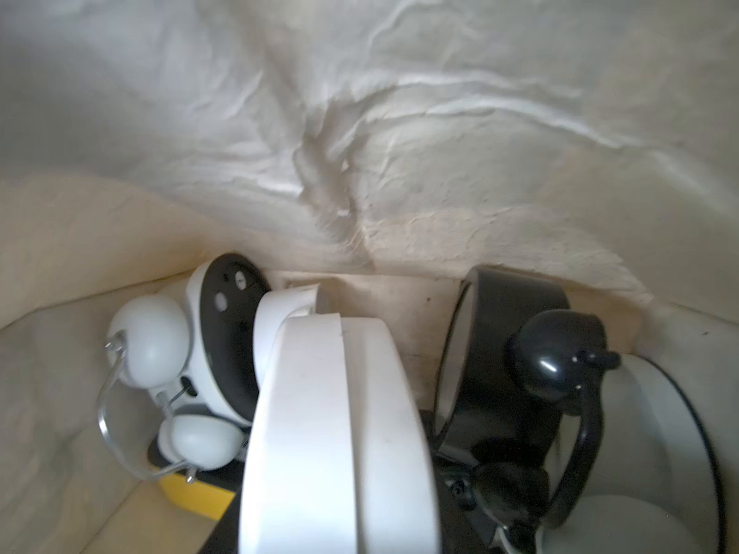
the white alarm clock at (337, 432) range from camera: 7 cm.
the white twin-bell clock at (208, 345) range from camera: 19 cm.
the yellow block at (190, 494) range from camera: 24 cm.
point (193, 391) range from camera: 19 cm.
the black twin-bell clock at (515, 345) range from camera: 13 cm.
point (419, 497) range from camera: 7 cm.
